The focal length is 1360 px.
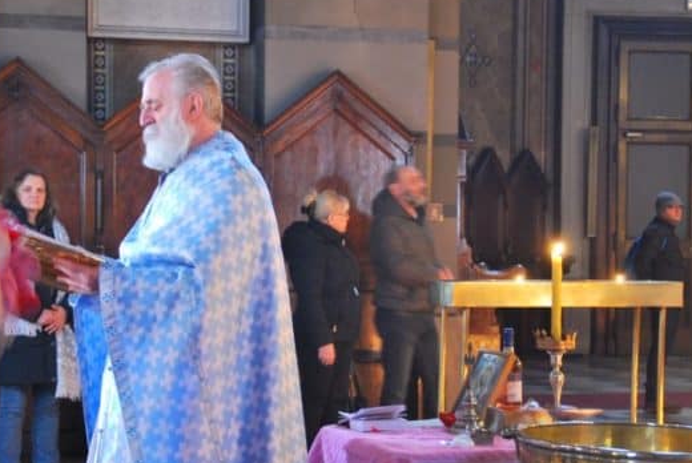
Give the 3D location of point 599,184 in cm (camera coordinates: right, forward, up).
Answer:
(274, 1489, 51)

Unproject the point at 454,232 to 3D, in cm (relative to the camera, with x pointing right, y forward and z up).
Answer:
(69, 867, 0)

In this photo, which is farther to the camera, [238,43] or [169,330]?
[238,43]

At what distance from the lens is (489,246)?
14316 mm

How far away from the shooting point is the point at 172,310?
318 centimetres

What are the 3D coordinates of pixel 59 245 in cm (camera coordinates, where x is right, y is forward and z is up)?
(-64, 300, -3)

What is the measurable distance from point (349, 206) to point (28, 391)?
7.55 ft

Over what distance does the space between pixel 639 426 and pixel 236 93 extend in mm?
5586

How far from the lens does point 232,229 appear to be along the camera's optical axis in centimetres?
328

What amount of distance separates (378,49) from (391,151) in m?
0.62

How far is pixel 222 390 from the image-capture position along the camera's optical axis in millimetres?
3229

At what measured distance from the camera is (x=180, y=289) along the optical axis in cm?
319

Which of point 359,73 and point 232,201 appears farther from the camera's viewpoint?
point 359,73

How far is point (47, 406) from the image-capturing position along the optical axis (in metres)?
6.55

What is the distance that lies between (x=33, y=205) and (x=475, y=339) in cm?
384

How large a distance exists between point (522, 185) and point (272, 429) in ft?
37.9

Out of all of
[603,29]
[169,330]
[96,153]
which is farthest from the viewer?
[603,29]

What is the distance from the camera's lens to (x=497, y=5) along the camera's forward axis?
14.7 metres

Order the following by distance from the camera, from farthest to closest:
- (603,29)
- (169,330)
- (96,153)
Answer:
(603,29) → (96,153) → (169,330)

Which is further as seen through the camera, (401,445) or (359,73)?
(359,73)

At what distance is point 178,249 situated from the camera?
127 inches

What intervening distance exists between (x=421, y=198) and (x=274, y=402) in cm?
413

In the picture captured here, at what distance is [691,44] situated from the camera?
1523 centimetres
